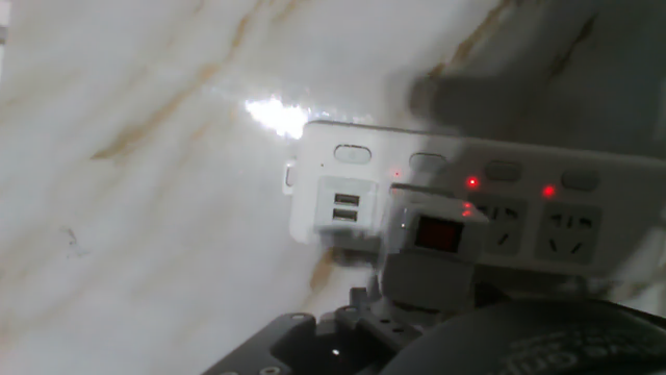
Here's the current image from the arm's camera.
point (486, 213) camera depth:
26.4 centimeters
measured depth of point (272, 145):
28.8 centimeters
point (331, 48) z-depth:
27.8 centimeters
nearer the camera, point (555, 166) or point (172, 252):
Point (555, 166)
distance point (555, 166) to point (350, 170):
11.2 centimeters
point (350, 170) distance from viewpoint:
26.0 centimeters
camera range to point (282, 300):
30.5 centimeters
